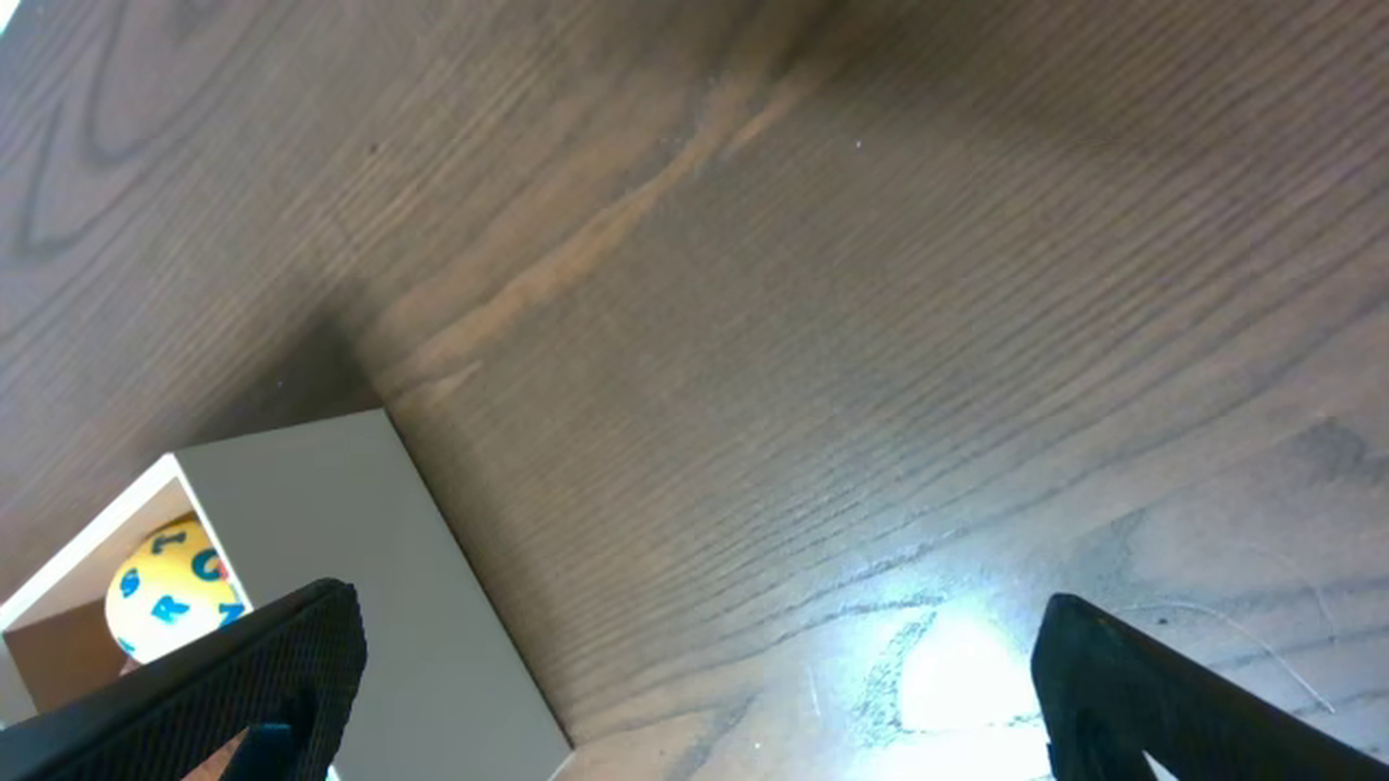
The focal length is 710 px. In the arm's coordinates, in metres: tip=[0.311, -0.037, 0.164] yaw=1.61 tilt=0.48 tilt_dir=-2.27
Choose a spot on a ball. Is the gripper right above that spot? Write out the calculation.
Ball: pixel (161, 586)
Going straight down, the gripper lands at: (864, 432)
Gap right in the picture ≈ -0.269 m
Gap up in the picture ≈ -0.069 m
Picture right, in the arm's axes = (cos(yaw), sin(yaw)) = (cos(1.61), sin(1.61)) = (-0.039, 0.999)
Picture up, in the arm's axes = (-sin(yaw), cos(yaw)) = (-0.999, -0.039)
Move = gap right × picture right + gap up × picture up = -0.269 × (-0.039, 0.999) + (-0.069) × (-0.999, -0.039) = (0.079, -0.266) m
New position = tip + move = (0.311, -0.037) + (0.079, -0.266) = (0.390, -0.303) m
Distance to move = √(0.079² + (-0.266)²) = 0.277 m
Lined up (within 0.02 m)? 0.277 ≥ 0.02, so no
